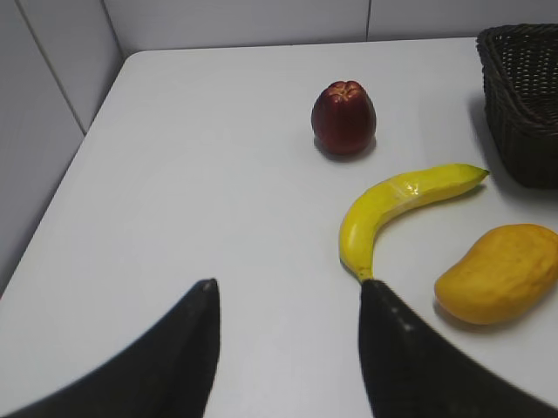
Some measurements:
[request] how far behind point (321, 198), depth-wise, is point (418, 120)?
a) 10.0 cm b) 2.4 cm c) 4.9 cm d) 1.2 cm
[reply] a) 10.0 cm
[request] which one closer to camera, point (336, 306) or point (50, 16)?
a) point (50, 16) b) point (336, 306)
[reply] b) point (336, 306)
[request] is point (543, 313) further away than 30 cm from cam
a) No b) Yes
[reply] b) Yes
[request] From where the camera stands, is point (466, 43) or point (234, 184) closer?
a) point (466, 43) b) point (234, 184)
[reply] b) point (234, 184)
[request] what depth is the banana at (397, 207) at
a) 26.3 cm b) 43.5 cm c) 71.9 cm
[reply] b) 43.5 cm
